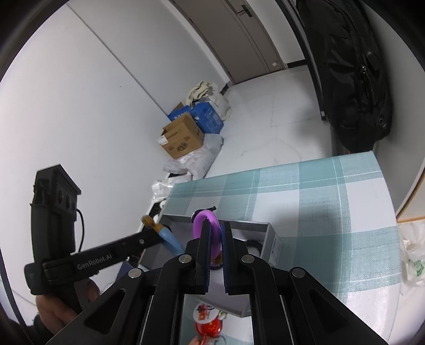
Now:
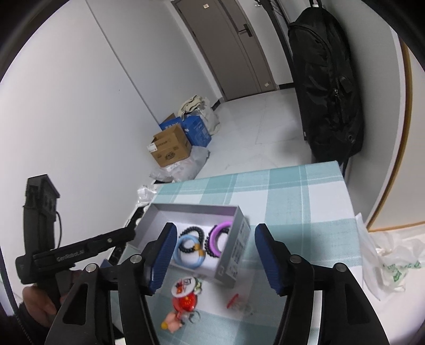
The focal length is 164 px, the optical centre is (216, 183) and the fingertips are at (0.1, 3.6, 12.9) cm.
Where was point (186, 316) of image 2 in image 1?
[211, 343]
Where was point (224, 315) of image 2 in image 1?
[253, 341]
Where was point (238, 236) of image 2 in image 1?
[270, 257]
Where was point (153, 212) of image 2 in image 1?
[167, 222]
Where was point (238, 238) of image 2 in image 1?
[270, 260]
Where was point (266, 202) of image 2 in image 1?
[298, 205]
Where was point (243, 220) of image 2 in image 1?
[275, 237]
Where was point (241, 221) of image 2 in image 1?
[273, 239]
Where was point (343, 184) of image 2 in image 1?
[383, 181]
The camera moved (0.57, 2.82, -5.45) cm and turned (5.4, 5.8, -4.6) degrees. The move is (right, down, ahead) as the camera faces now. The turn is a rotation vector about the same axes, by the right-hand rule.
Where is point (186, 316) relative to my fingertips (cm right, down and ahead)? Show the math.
Same point in image 1: (211, 343)
Lens distortion: too large to triangulate
Estimated depth ≈ 16.0 cm
Right of the camera ≈ -3.9 cm
Down from the camera ≈ 17.4 cm
Offset = (right, down, depth) - fingertips = (-3.9, 17.4, 16.0) - (0.1, 3.6, 12.9) = (-4.0, 13.8, 3.1) cm
Would closing now pinch that exact spot? no
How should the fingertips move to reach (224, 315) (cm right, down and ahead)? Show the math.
Same point in image 1: (253, 341)
Lens distortion: too large to triangulate
Estimated depth ≈ 15.8 cm
Right of the camera ≈ 1.0 cm
Down from the camera ≈ 16.8 cm
Offset = (right, down, depth) - fingertips = (1.0, 16.8, 15.8) - (0.1, 3.6, 12.9) = (0.9, 13.2, 2.9) cm
Would closing now pinch that exact spot? no
